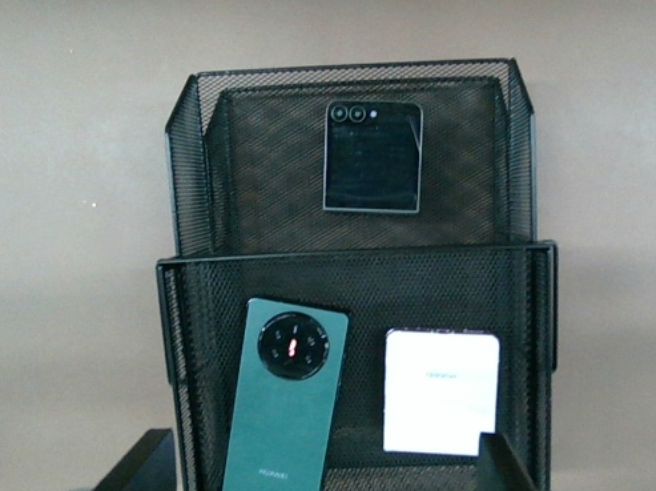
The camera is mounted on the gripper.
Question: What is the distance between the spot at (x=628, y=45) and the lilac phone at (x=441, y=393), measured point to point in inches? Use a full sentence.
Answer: The straight-line distance between the spot at (x=628, y=45) and the lilac phone at (x=441, y=393) is 13.5in.

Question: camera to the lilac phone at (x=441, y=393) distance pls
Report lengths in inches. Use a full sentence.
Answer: Judging by eye, the lilac phone at (x=441, y=393) is 13.2in from the camera.

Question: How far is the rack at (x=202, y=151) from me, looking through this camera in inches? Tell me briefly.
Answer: The scene depth at the rack at (x=202, y=151) is 16.1in.

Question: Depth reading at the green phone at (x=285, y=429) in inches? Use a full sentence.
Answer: The green phone at (x=285, y=429) has a depth from the camera of 14.0in.

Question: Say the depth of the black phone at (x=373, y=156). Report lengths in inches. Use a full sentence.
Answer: The z-distance from the camera to the black phone at (x=373, y=156) is 15.1in.

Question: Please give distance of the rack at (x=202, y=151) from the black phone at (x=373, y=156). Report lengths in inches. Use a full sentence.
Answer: A string stretched from the rack at (x=202, y=151) to the black phone at (x=373, y=156) would measure 5.3in.

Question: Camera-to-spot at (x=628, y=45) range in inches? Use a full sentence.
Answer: In camera coordinates, the spot at (x=628, y=45) has a depth of 16.9in.

